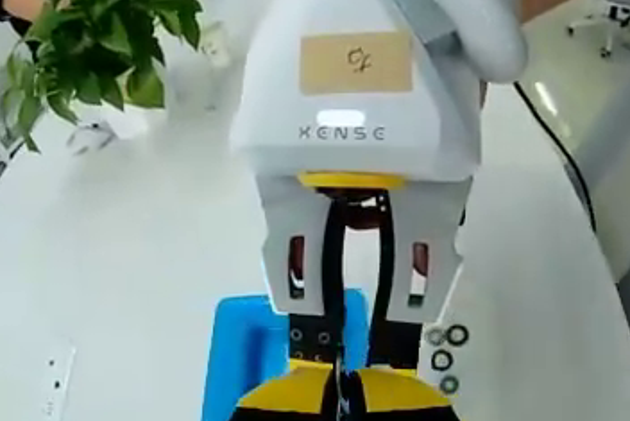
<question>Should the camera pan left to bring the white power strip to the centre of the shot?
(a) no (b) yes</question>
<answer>b</answer>
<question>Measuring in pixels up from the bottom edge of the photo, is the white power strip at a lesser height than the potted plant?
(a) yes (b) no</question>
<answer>a</answer>
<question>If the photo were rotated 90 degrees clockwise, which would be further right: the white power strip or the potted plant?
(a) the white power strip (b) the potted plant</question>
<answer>b</answer>
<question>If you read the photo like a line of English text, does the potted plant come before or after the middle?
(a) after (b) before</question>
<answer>b</answer>
